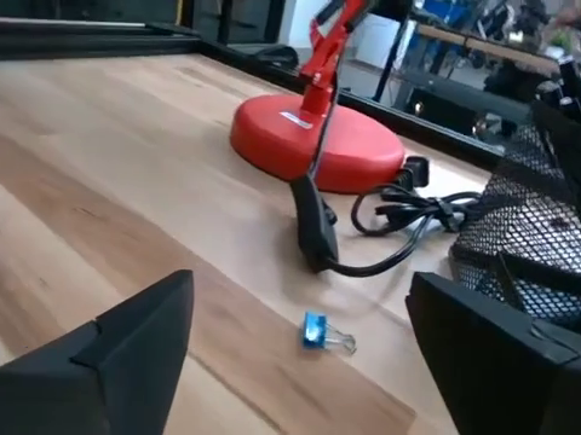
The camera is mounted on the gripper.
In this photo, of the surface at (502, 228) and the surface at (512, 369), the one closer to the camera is the surface at (512, 369).
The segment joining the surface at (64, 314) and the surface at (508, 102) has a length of 306.5 cm.
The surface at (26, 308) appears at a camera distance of 14.6 cm.
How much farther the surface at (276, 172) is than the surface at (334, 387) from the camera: 13.6 cm.
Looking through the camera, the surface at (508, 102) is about 267.8 cm away.
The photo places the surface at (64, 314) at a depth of 14.8 cm.
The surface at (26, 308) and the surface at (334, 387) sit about 12.3 cm from each other.
